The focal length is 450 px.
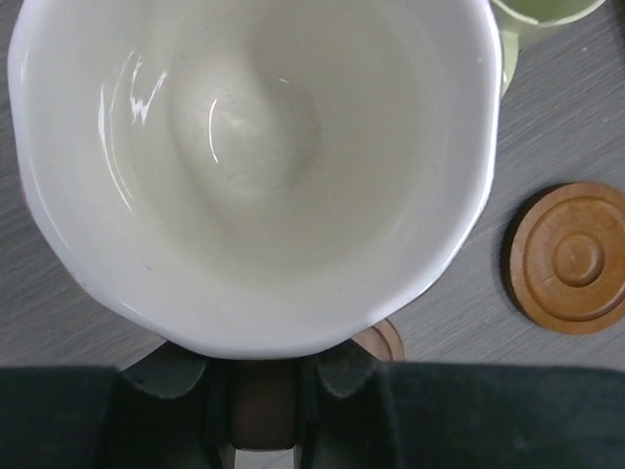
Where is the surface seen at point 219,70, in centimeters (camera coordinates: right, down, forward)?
(-2.2, -3.9, 10.5)

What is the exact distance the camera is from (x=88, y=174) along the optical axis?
0.275 feet

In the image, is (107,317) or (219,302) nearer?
(219,302)

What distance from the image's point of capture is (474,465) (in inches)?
1.19

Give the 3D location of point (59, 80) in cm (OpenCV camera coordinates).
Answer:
(-4.6, -2.8, 7.8)

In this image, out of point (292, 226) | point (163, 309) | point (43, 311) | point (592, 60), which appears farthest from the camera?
point (592, 60)

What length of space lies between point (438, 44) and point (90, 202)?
0.229 ft

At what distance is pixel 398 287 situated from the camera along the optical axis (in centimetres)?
8.2

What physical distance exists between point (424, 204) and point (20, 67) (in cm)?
7.4

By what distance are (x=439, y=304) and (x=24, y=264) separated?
0.936 feet

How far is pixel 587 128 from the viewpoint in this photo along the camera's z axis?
0.345 m

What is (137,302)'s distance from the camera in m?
0.079

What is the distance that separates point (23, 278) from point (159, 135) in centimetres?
24.3

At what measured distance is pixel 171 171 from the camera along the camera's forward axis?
101 millimetres

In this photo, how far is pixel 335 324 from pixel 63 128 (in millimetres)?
62

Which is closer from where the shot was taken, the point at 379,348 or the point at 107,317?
the point at 107,317

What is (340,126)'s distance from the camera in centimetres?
10.5

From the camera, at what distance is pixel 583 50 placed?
0.341 m

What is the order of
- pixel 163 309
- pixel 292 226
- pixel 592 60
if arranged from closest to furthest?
pixel 163 309 → pixel 292 226 → pixel 592 60

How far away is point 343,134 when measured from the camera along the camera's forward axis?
105 millimetres

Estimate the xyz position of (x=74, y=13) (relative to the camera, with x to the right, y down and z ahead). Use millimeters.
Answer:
(-42, -40, 77)
